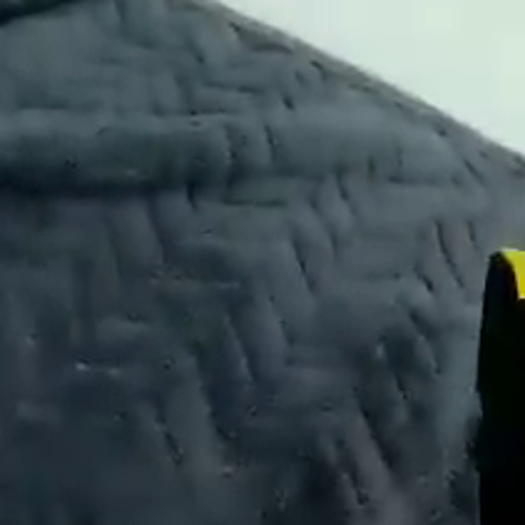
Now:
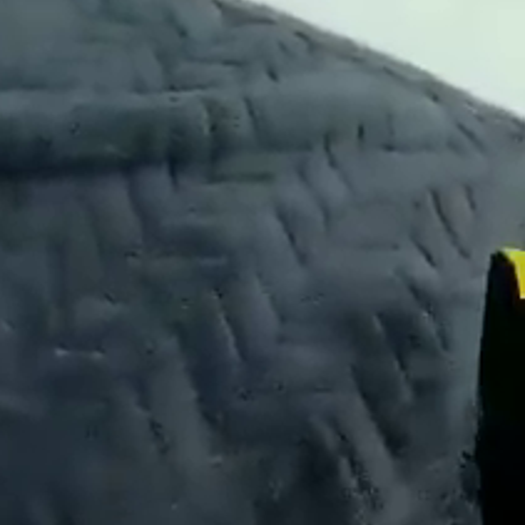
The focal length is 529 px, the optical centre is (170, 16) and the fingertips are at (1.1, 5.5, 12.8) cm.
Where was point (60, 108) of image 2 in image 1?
[87, 130]
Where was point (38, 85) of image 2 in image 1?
[61, 105]
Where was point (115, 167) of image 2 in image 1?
[136, 190]
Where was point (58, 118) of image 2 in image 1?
[86, 140]
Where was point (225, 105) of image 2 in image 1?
[245, 133]
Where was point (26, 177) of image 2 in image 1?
[52, 197]
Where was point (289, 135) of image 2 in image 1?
[304, 164]
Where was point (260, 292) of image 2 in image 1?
[271, 315]
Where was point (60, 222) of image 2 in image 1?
[85, 242]
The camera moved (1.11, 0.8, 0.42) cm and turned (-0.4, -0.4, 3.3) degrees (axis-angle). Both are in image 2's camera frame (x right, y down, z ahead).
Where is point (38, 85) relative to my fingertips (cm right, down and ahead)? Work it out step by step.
Match in image 1: (61, 105)
Lens distortion: small
Without the rotation = (61, 105) rotated by (0.4, 0.4, -3.3) degrees = (70, 107)
Shift in x = 70 - 38 = 32 px
Pixels from centre = 70 - 170 = -100 px
Depth = (focal length × move right - pixels from centre × move ahead) / shift = (529 × 1.11 - (-100) × 0.42) / 32 = (587.19 - (-42)) / 32 = 629.19 / 32 = 19.7 cm
Right of the camera ≈ -5.0 cm
Down from the camera ≈ 2.7 cm
Offset = (right, down, depth) - fingertips = (-5.0, 2.7, 19.7) - (1.1, 5.5, 12.8) = (-6.1, -2.8, 6.9) cm
Would closing now pinch that exact spot? no
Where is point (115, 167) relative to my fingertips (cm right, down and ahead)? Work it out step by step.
Match in image 1: (136, 190)
Lens distortion: small
Without the rotation = (136, 190) rotated by (0.4, 0.4, -3.3) degrees = (150, 187)
Shift in x = 150 - 115 = 35 px
Pixels from centre = 150 - 170 = -20 px
Depth = (focal length × move right - pixels from centre × move ahead) / shift = (529 × 1.11 - (-20) × 0.42) / 35 = (587.19 - (-8.4)) / 35 = 595.59 / 35 = 17.0 cm
Right of the camera ≈ -1.8 cm
Down from the camera ≈ 5.0 cm
Offset = (right, down, depth) - fingertips = (-1.8, 5.0, 17.0) - (1.1, 5.5, 12.8) = (-2.9, -0.5, 4.2) cm
Would closing now pinch that exact spot? no
